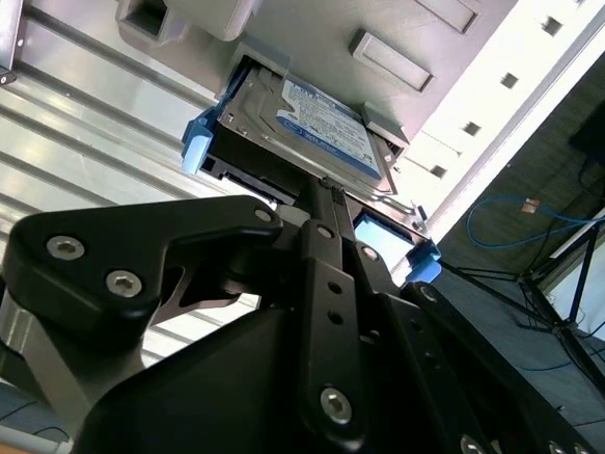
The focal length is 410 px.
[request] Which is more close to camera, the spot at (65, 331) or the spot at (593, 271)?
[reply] The spot at (65, 331).
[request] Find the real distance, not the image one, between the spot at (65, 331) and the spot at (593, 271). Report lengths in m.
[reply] ~1.422 m.
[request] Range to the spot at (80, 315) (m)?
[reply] ~0.068 m.
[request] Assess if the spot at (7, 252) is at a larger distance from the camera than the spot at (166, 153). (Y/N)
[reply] N.
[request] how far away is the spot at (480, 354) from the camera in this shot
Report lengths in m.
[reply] ~0.101 m.
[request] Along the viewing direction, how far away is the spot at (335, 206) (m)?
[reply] ~0.148 m.
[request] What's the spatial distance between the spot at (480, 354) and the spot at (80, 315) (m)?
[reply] ~0.089 m.
